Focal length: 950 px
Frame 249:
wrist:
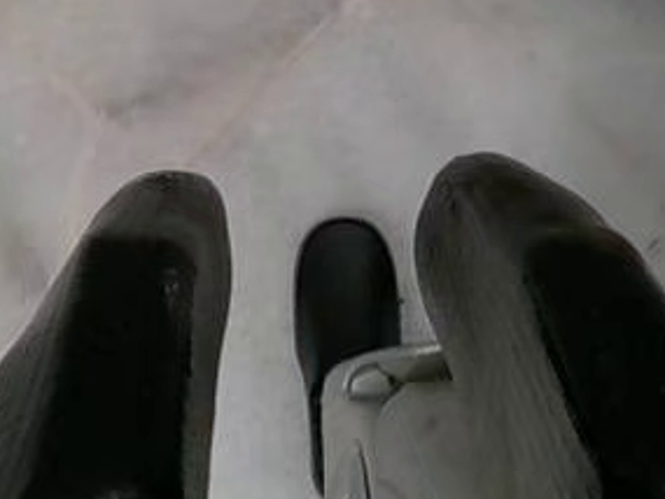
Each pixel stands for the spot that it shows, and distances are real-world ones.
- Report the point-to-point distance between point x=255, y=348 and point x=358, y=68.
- 21.1 cm
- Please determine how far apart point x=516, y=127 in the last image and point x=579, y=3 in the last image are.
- 9.9 cm
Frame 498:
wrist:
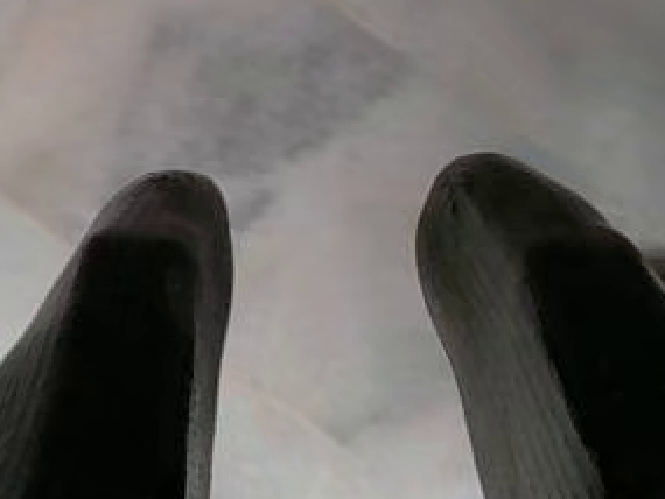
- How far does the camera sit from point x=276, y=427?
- 68.1 cm
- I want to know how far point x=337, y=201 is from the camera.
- 66.8 cm
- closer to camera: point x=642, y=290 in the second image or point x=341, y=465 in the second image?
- point x=642, y=290 in the second image
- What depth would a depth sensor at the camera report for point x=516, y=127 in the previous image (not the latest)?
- 68.3 cm
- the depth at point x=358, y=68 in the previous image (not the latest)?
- 68.0 cm
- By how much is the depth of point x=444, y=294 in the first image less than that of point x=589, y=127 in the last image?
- 55.7 cm
